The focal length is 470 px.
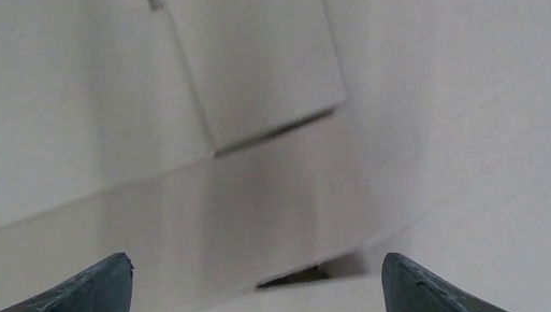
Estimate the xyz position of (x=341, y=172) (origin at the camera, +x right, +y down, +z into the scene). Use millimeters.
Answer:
(29, 8, 207)

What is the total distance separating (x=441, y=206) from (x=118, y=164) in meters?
0.151

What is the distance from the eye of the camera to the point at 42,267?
209 mm

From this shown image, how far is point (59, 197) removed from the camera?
0.678ft

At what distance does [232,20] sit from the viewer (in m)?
0.188

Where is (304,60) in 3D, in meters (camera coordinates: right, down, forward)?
(0.012, -0.039, 0.197)

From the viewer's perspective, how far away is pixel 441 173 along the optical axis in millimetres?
217

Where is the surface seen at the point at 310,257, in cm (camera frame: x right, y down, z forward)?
(1.6, 4.7, 21.4)

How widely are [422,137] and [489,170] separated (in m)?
0.039

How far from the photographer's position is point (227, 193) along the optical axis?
0.659 feet

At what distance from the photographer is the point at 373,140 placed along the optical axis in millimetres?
208

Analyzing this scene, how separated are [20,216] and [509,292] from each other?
0.241 meters

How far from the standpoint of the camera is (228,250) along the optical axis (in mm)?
209

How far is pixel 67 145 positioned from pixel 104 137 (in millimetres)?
17

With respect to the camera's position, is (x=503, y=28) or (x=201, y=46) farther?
(x=503, y=28)

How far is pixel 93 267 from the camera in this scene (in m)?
0.122

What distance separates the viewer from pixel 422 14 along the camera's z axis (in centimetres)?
20.4

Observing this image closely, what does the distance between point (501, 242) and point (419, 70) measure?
3.80 inches

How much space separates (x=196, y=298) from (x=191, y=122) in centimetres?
8.8

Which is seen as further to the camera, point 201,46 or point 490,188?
point 490,188
